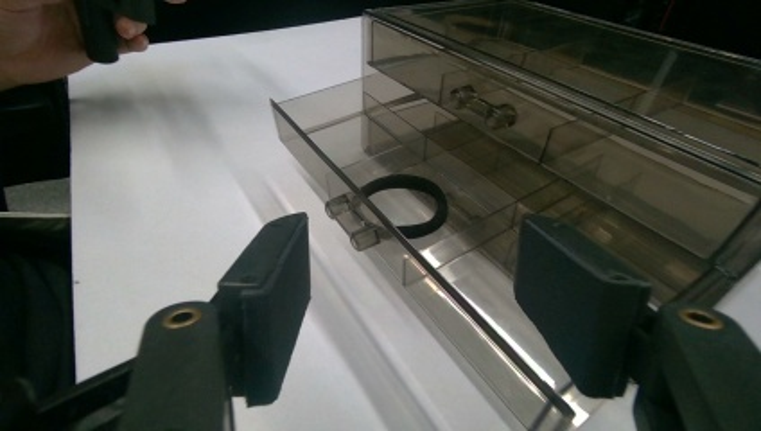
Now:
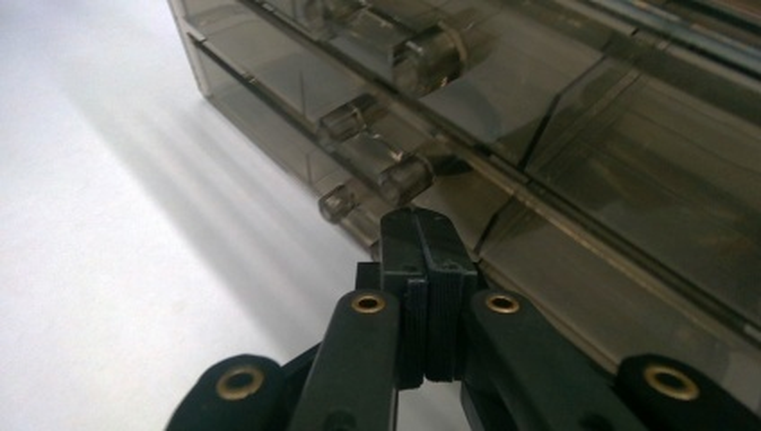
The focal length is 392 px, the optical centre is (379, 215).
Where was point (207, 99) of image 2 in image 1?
[365, 152]
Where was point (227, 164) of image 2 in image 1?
hidden
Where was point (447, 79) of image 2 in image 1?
[509, 125]
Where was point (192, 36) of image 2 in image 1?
[370, 115]
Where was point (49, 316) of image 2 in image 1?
hidden
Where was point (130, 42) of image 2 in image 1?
hidden
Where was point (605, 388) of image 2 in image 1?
on the gripper
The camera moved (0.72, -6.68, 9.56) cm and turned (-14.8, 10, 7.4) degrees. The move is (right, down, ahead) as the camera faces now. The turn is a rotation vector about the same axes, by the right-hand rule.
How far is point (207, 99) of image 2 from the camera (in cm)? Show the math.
In image 1: (365, 152)
Lens distortion: small
Without the rotation = (365, 152) rotated by (14.8, -10, -7.4) degrees = (275, 45)
Disparity in x = 275 - 207 = 68 px
Pixels from centre = 275 - 379 = -104 px
Depth = (focal length * move right - pixels from centre * move ahead) / disparity = (392 * 0.72 - (-104) * 9.56) / 68 = (282.24 - (-994.24)) / 68 = 1276.48 / 68 = 18.8 cm
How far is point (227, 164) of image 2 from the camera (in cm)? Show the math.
In image 1: hidden, so can't triangulate
Estimated depth ≈ 16.7 cm
